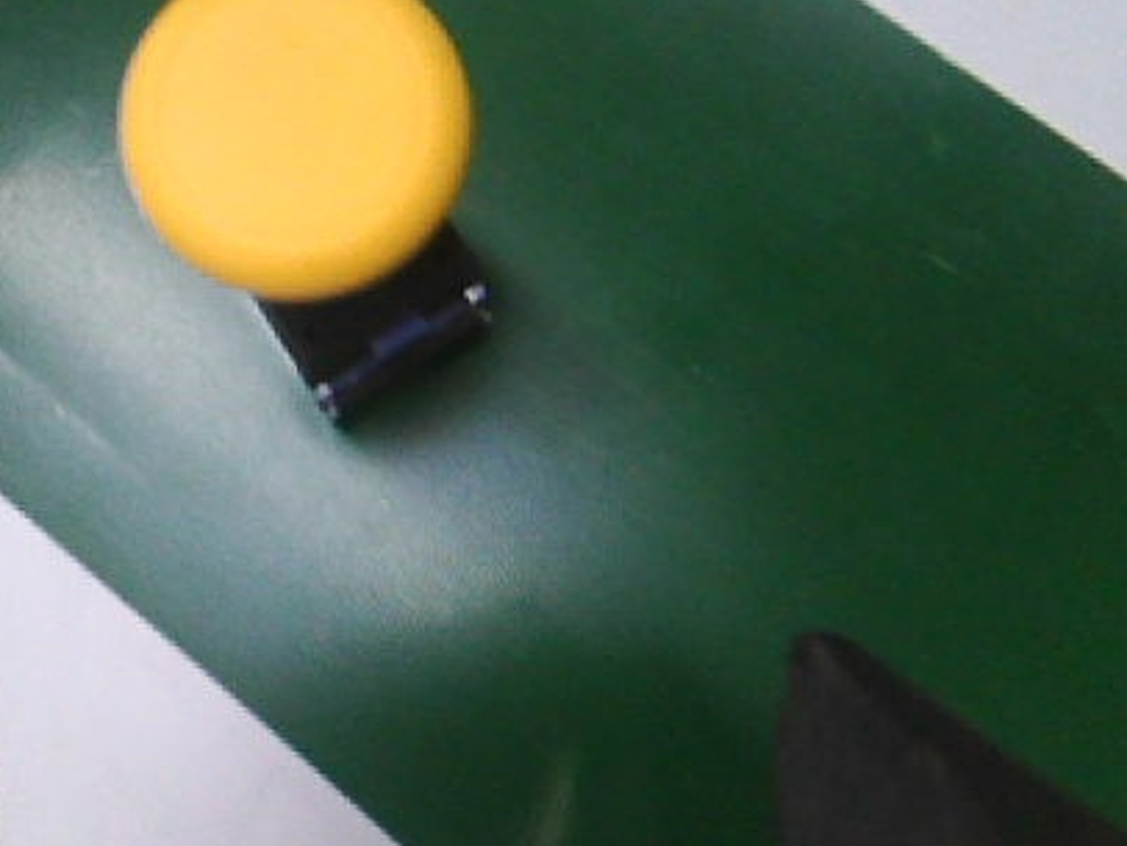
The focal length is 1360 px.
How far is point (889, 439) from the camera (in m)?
0.21
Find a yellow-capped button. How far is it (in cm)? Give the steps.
Position in the image: (298, 104)
Opposite edges: (174, 246), (419, 1)
Size in the image = sqrt((419 - 174)^2 + (246 - 1)^2) = 346 px
Real size ≈ 3.0 cm
Distance = focal length * real size / size in the image = 1360 * 3.0 / 346 = 11.8 cm
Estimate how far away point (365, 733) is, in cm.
20.3
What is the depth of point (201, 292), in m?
0.21
